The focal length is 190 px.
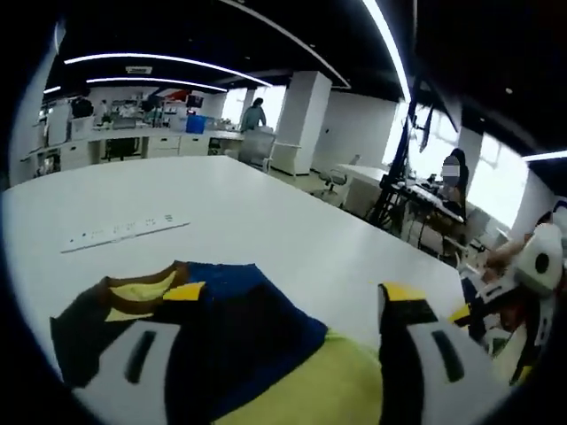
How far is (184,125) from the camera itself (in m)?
2.113

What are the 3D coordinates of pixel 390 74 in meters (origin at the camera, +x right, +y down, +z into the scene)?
(2.137, -2.896, 2.850)

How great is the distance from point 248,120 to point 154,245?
13.490 feet

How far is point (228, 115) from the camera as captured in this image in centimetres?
549.1

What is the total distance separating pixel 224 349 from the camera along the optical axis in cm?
13.7

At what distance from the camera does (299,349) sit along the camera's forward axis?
0.507 feet

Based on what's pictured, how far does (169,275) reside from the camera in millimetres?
199

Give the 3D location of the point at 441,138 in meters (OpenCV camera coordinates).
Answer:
(3.606, -1.681, 3.174)

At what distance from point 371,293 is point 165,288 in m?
0.308

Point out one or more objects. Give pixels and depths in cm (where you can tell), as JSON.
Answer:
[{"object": "garment", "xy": [239, 323], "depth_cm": 17.1}, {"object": "white power strip", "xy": [124, 232]}]

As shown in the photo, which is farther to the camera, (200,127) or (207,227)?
(200,127)

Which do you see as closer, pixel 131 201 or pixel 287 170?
pixel 131 201

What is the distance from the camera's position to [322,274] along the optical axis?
0.964 ft

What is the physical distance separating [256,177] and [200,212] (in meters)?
0.379

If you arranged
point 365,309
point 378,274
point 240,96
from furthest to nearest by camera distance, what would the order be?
1. point 240,96
2. point 378,274
3. point 365,309

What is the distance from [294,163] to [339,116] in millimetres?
2005

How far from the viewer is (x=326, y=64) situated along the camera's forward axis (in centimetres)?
302.8

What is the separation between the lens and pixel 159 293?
0.167 meters
